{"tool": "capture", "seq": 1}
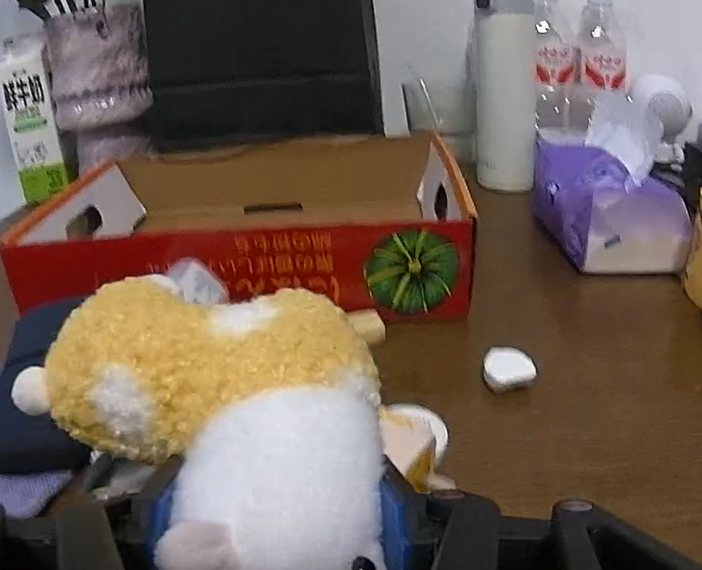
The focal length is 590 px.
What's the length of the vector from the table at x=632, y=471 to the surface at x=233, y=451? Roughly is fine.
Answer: ~21 centimetres
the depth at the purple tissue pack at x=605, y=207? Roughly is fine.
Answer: ~40 centimetres
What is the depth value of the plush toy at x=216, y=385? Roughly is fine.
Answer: ~13 centimetres
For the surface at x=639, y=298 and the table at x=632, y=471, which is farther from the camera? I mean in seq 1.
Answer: the surface at x=639, y=298
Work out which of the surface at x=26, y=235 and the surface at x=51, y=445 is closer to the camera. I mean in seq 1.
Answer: the surface at x=51, y=445
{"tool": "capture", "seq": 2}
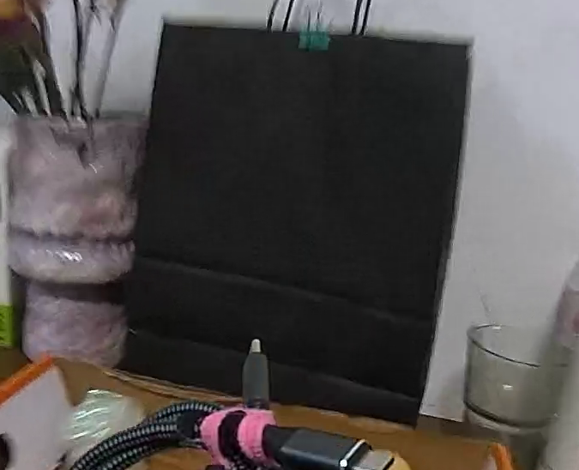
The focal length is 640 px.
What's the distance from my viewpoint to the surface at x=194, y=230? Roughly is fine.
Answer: ~50 centimetres
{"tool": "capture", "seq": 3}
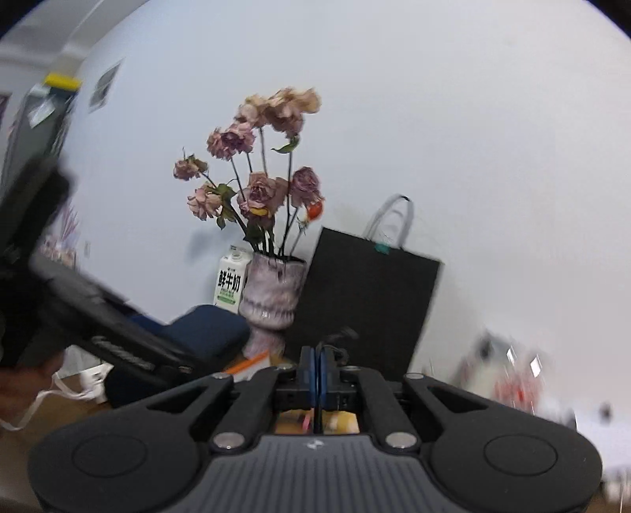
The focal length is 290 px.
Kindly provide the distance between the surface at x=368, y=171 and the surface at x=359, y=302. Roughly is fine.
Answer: ~29 centimetres
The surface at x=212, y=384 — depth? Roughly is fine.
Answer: ~8 centimetres
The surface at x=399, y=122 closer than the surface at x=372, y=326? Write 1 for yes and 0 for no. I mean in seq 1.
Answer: 0
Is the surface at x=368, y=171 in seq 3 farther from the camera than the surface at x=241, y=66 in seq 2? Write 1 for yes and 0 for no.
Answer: 1
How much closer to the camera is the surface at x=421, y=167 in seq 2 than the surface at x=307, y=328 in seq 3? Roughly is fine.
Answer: 14 centimetres
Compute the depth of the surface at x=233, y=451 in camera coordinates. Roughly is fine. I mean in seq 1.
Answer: ~11 centimetres
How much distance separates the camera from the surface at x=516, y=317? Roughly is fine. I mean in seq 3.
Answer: ~50 centimetres
